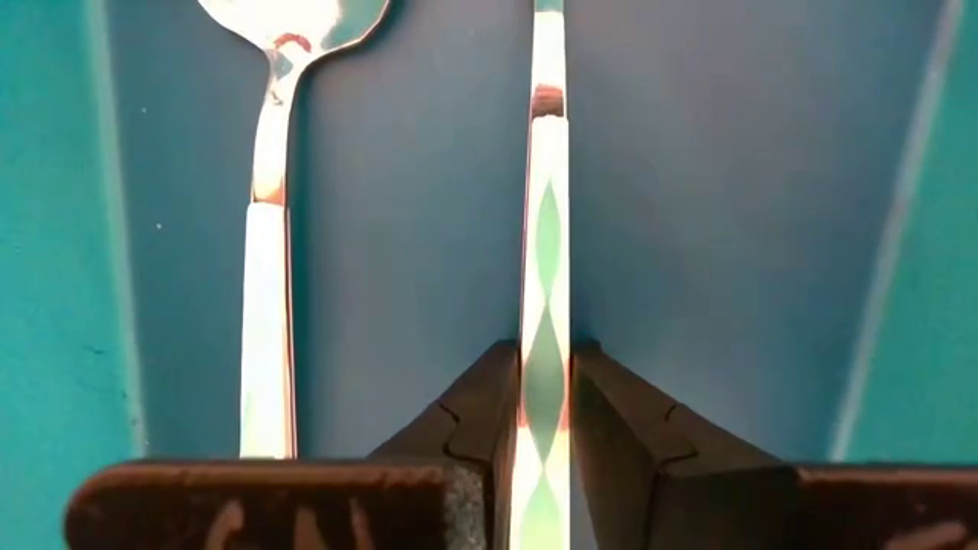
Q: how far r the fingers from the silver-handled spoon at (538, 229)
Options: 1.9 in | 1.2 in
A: 1.2 in
